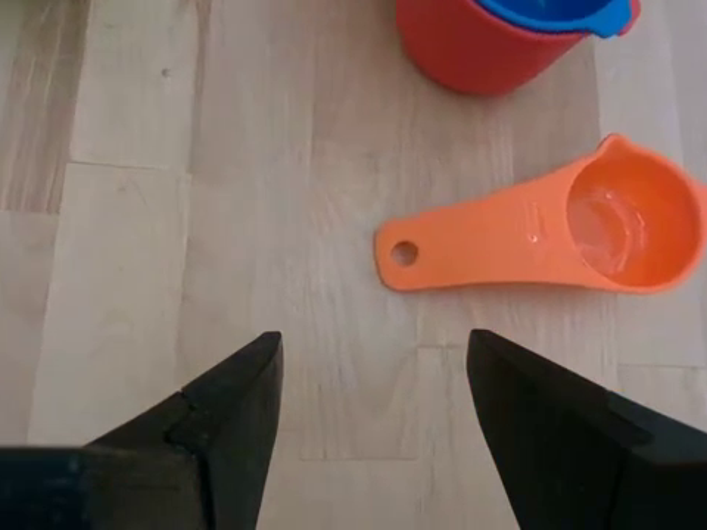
Prompt: Is the camera more than 10 in away from the orange cup at (x=561, y=221)?
Options: Yes | No
Response: No

Prompt: From the surface at (x=528, y=130), how far is the surface at (x=314, y=87)?
Options: 4 in | 13 in | 7 in
Response: 4 in

Prompt: In three-dimensional space, how far apart are the surface at (x=2, y=40) and the surface at (x=419, y=302)?
Options: 4 in | 8 in
Response: 8 in

Prompt: How far is the surface at (x=528, y=130) from where the picture was taken?
Options: 12 in | 6 in | 9 in
Response: 9 in

Prompt: Tell me the distance from the viewpoint to the surface at (x=314, y=87).
Options: 16 in | 8 in
Response: 8 in

